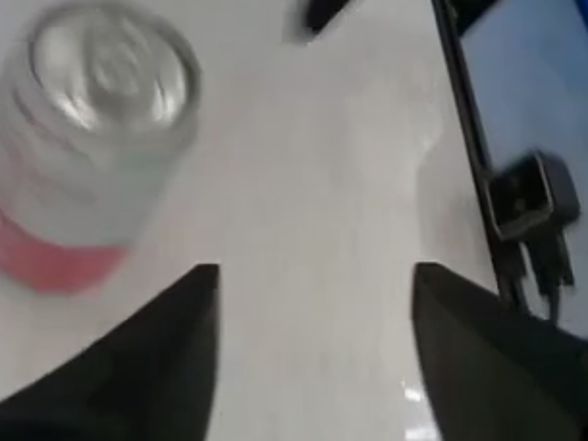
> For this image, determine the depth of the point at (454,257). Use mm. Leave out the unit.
395
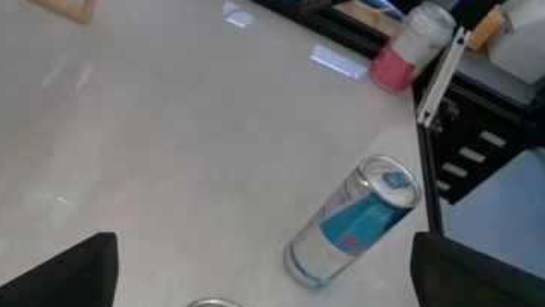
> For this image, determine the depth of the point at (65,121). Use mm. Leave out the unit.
442
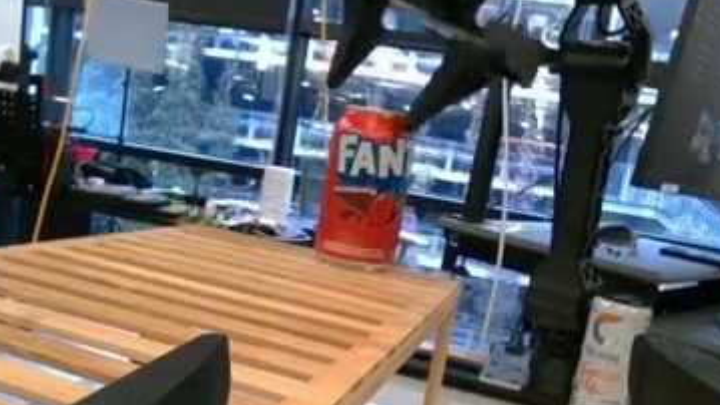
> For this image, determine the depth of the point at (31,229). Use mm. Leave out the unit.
2566
